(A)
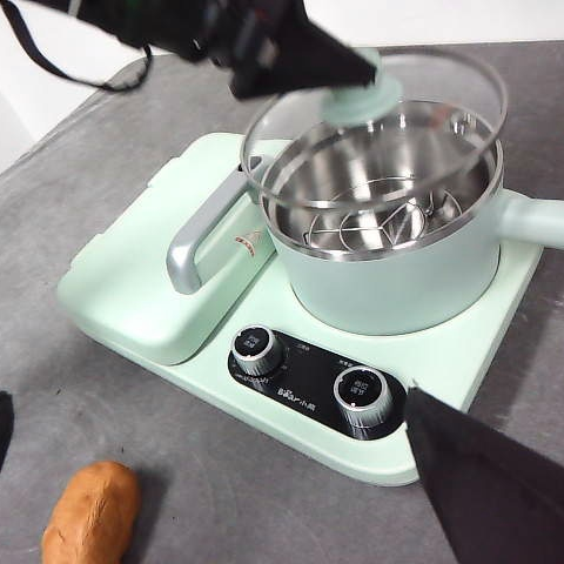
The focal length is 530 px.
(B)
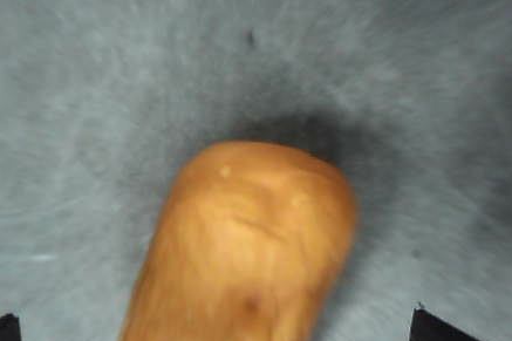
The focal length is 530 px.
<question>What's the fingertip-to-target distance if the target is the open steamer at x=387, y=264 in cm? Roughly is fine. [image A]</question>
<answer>22</answer>
